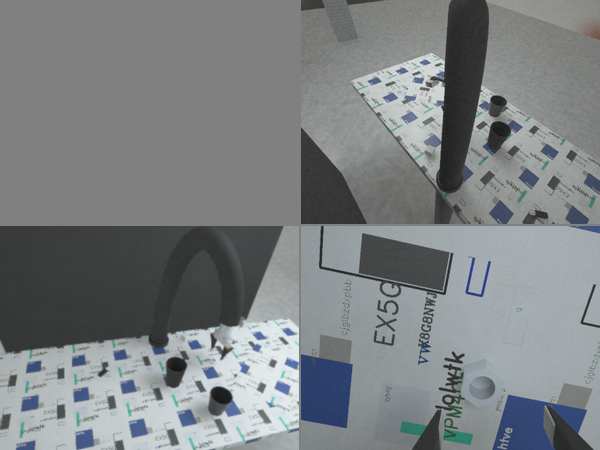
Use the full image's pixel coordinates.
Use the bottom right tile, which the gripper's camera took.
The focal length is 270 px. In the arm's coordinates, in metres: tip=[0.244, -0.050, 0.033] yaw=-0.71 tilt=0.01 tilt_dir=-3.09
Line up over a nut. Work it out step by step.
Nut: at (484, 393)
Going straight down, the gripper lands at: (488, 377)
Error right in the picture ≈ -0.003 m
Error up in the picture ≈ -0.009 m
Picture right, in the arm's axes = (cos(yaw), sin(yaw)) = (cos(-0.71), sin(-0.71)) = (0.758, -0.652)
Picture up, in the arm's axes = (-sin(yaw), cos(yaw)) = (0.652, 0.758)
Move = error right × picture right + error up × picture up = -0.003 × (0.758, -0.652) + (-0.009) × (0.652, 0.758) = (-0.008, -0.005) m
Goal = tip + move = (0.244, -0.050) + (-0.008, -0.005) = (0.236, -0.055) m
Distance to move = √((-0.008)² + (-0.005)²) = 0.009 m
Lined up before moving (within 0.02 m)? 0.009 < 0.02, so yes
